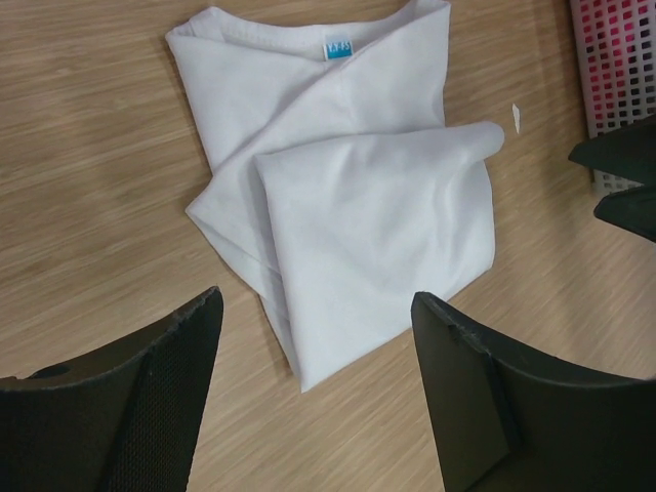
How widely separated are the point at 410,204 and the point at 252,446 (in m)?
0.194

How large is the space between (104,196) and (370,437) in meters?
0.264

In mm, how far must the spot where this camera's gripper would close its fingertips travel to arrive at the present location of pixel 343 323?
122

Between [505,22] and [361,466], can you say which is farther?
[505,22]

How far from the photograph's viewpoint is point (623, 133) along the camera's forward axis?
10.46 inches

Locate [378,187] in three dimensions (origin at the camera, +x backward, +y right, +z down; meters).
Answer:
(-0.266, 0.033, -0.040)

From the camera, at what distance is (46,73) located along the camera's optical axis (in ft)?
0.631

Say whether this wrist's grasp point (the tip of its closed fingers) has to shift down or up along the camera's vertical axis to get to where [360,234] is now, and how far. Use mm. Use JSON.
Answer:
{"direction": "up", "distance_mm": 28}

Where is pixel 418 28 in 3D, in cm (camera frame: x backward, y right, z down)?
(-28.0, 6.3, -15.5)

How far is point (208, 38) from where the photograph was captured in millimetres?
217

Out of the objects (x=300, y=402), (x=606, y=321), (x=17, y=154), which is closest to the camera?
(x=17, y=154)

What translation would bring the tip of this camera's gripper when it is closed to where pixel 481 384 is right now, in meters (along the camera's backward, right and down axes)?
(0.063, 0.036, 0.011)

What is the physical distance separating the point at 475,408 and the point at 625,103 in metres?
0.470

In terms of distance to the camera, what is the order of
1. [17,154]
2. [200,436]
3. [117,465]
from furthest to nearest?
[200,436] → [17,154] → [117,465]

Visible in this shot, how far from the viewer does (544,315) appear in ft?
1.518

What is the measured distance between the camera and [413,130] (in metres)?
0.307

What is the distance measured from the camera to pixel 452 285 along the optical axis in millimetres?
310

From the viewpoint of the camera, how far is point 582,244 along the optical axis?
49.9cm

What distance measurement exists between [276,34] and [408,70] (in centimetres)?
9.9

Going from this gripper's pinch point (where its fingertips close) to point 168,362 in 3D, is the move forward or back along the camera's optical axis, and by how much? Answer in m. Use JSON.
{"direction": "back", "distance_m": 0.054}

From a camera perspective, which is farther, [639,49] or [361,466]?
[639,49]

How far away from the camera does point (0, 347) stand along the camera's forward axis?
19.0 centimetres

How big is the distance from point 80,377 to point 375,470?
32.0cm

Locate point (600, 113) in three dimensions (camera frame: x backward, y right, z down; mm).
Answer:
(-447, 304, -152)

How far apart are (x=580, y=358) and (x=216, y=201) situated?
51.8cm

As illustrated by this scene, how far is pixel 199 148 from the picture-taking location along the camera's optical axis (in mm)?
235
